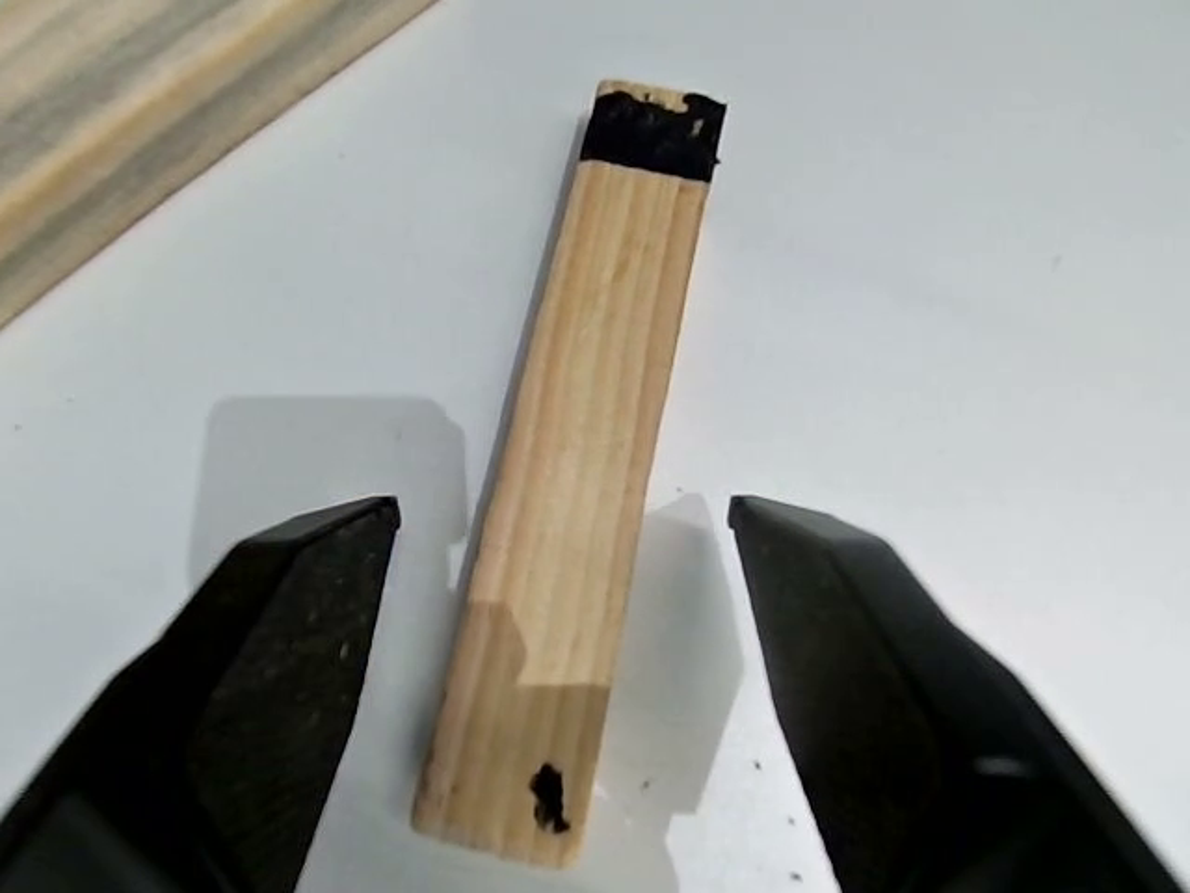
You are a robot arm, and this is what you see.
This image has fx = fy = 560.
The breadth of the stick at (506, 786) is about 2.6 cm.
The z-distance from the camera to the stick at (506, 786) is 8.8 cm.
The object referred to as the stick at (506, 786) is roughly 14.6 cm long.
